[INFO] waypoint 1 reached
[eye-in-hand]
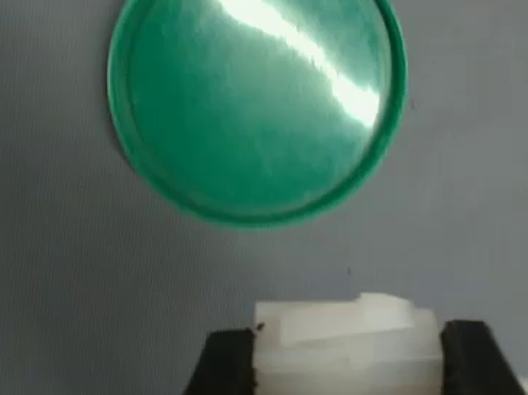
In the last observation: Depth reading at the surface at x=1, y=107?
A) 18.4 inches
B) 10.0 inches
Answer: B) 10.0 inches
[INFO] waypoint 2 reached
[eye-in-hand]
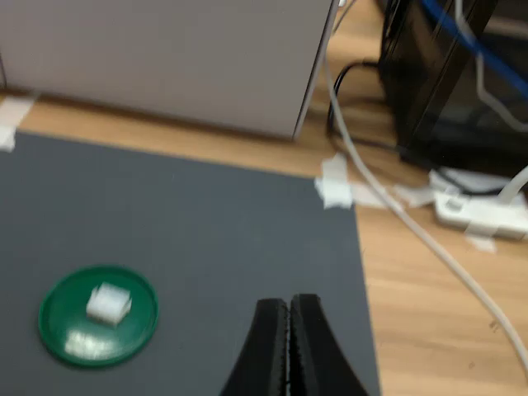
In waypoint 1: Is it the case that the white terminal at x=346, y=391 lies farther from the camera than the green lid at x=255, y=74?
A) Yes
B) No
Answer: B) No
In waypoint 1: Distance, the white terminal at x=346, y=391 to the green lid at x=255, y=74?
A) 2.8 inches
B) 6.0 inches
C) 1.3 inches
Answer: B) 6.0 inches
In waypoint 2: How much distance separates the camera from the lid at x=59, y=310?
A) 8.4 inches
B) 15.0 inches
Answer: B) 15.0 inches
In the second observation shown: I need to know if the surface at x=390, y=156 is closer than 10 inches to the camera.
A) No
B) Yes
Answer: A) No
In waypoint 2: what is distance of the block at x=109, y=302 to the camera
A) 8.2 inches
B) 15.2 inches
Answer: B) 15.2 inches
